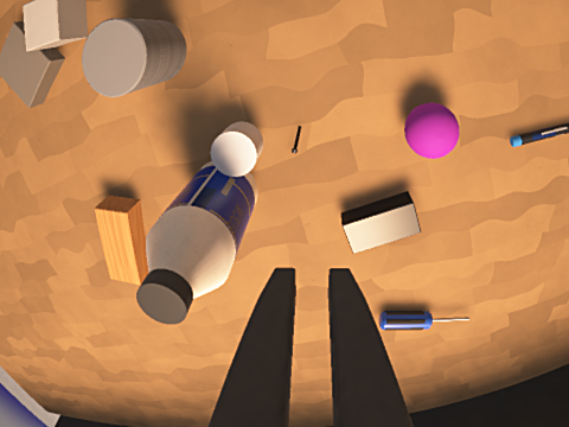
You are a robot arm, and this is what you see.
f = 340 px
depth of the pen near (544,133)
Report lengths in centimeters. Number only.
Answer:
23.2
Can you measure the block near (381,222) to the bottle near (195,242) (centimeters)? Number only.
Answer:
15.6
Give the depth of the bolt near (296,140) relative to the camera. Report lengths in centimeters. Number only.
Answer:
27.0
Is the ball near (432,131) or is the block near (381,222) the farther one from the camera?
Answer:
block
